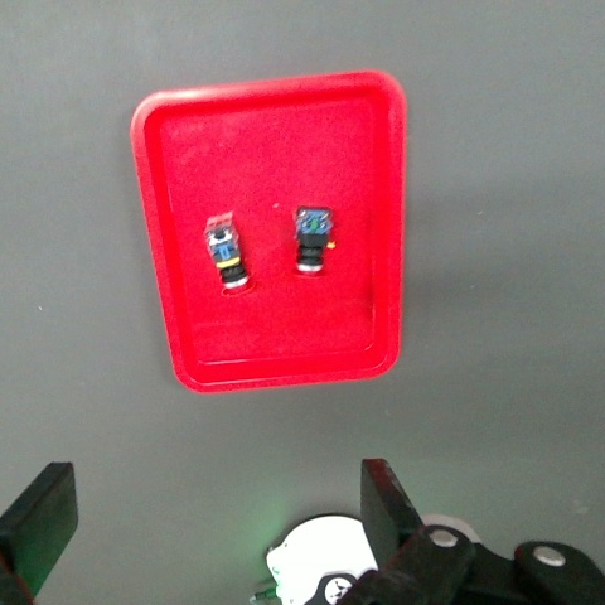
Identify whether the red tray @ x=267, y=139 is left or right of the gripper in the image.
Right
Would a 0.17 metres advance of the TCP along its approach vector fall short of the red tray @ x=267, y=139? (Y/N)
Y
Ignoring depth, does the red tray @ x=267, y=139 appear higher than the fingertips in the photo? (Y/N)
Y
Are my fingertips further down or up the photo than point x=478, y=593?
Up
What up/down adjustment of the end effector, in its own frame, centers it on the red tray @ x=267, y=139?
0.204 metres up
